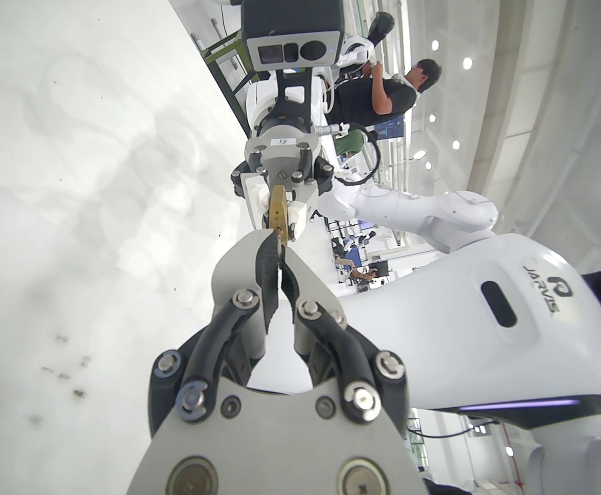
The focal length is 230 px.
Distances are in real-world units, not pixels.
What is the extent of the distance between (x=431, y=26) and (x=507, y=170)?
3.24 metres

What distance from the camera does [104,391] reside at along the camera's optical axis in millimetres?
180

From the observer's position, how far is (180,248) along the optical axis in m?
0.31

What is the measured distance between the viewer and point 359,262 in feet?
18.59

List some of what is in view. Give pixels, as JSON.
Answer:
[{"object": "key", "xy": [283, 237]}]

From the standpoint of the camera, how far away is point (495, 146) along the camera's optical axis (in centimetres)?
410.7

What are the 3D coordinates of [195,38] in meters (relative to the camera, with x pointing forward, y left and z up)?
(1.693, 0.714, 1.702)

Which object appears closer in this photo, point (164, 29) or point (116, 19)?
point (116, 19)

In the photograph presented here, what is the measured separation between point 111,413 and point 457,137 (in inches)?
264.62

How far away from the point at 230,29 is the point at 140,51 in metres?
3.19

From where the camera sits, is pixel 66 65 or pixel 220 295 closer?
pixel 220 295

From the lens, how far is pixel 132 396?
0.20 metres

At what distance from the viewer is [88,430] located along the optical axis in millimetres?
160

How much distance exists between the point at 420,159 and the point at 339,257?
3.18 metres

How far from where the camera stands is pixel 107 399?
180 mm

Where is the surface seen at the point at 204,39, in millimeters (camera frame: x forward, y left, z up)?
(1844, 701, 1839)

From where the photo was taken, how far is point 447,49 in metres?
3.98

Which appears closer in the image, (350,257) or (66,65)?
(66,65)
